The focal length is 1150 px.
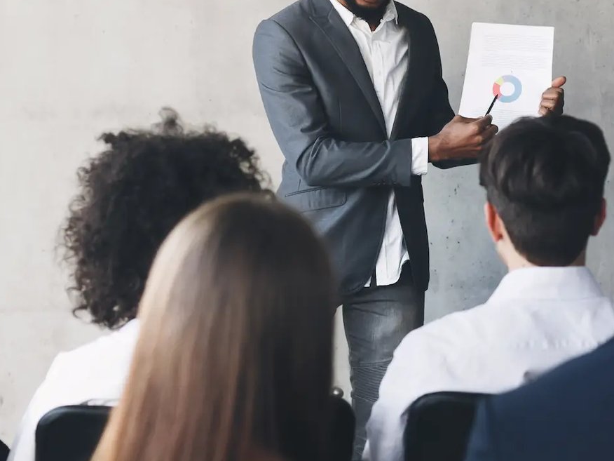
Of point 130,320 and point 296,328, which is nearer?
point 296,328

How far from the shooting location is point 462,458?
161 cm

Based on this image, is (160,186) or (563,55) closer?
(160,186)

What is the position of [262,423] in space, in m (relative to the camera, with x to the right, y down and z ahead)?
(-0.04, 0.18, 1.11)

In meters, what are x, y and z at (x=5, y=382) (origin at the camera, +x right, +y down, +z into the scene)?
(-0.95, 0.48, 3.83)

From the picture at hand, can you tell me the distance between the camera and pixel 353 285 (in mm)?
3055

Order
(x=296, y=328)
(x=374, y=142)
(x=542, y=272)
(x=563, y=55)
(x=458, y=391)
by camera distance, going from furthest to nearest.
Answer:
1. (x=563, y=55)
2. (x=374, y=142)
3. (x=542, y=272)
4. (x=458, y=391)
5. (x=296, y=328)

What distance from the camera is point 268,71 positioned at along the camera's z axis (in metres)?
3.06

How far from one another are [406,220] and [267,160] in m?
0.74

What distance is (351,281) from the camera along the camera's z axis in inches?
120

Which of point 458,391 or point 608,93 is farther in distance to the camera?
point 608,93

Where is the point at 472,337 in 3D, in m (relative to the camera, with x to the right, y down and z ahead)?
(0.25, 0.16, 1.77)

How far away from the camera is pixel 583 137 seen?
1.99 meters

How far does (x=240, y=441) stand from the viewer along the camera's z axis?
3.57 feet

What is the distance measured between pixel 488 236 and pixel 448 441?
2104mm

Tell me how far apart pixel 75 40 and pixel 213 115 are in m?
0.48

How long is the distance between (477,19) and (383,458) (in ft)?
6.81

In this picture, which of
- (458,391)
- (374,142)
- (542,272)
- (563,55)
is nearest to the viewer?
(458,391)

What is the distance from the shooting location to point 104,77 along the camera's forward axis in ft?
12.1

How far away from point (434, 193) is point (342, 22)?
2.58 ft

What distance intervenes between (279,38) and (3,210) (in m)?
1.19

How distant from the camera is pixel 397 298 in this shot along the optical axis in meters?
3.11

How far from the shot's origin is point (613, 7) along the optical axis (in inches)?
140
